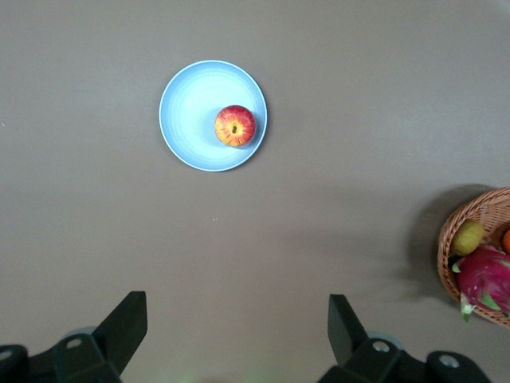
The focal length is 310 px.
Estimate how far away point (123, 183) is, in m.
0.616
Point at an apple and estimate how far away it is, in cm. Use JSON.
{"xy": [236, 125], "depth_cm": 52.4}
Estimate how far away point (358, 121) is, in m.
0.583
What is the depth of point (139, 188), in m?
0.617
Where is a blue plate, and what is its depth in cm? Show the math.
Position in the image: (192, 104)
Endpoints: (213, 60), (213, 171)
Span in the image = 171 - 60 = 111 px
Physical span: about 20.2 cm
Distance from the camera = focal length * physical span / span in the image = 310 * 20.2 / 111 = 56.4 cm
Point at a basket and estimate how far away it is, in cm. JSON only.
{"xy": [486, 215], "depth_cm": 59.0}
